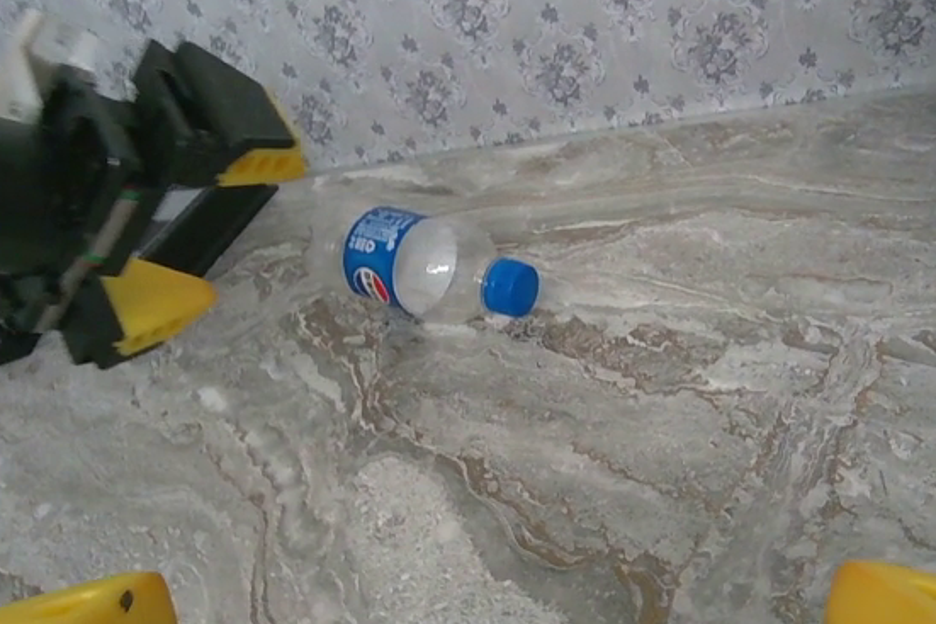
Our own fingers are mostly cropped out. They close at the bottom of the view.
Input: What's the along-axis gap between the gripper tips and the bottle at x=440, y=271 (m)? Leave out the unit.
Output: 0.283
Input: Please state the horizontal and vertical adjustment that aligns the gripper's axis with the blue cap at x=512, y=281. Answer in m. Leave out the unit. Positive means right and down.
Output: 0.010, 0.045
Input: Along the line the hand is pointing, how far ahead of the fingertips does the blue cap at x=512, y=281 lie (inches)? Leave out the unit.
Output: 10.4
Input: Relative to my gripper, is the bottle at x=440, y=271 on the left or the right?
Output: left
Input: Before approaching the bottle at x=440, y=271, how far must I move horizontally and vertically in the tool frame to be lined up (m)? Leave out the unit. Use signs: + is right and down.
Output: -0.029, 0.046
